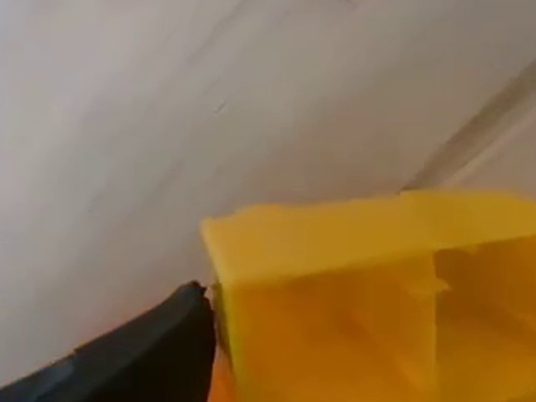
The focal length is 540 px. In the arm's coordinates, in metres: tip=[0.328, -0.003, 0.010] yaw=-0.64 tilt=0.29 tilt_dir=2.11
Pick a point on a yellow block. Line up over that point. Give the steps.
Yellow block: pixel (401, 347)
Going straight down, the gripper lands at: (401, 309)
Offset right in the image ≈ 0.003 m
Offset up in the image ≈ 0.000 m
Image right, in the arm's axes = (cos(yaw), sin(yaw)) = (cos(-0.64), sin(-0.64)) = (0.802, -0.597)
Image up, in the arm's axes = (-sin(yaw), cos(yaw)) = (0.597, 0.802)
Move = offset right · image right + offset up · image up = 0.003 · (0.802, -0.597) + 0.000 · (0.597, 0.802) = (0.002, -0.002) m
New position = tip + move = (0.328, -0.003) + (0.002, -0.002) = (0.330, -0.005) m
Distance to move = √(0.002² + (-0.002)²) = 0.003 m
Lined up before the move (within 0.02 m)? 0.003 < 0.02, so yes
